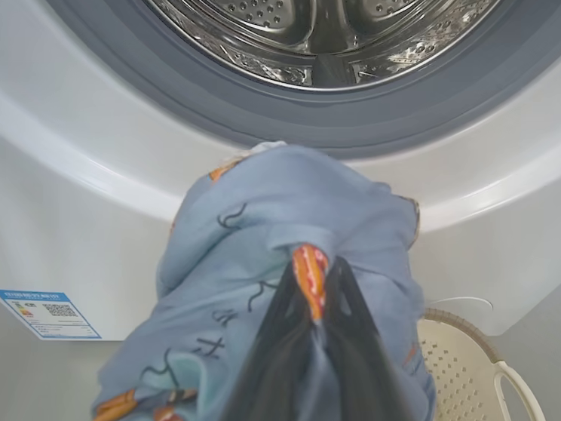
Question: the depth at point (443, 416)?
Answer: 0.393 meters

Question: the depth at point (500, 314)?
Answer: 0.431 meters

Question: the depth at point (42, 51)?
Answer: 0.217 meters

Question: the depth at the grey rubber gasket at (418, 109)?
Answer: 0.240 meters

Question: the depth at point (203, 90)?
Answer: 0.240 meters

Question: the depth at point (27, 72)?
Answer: 0.226 meters

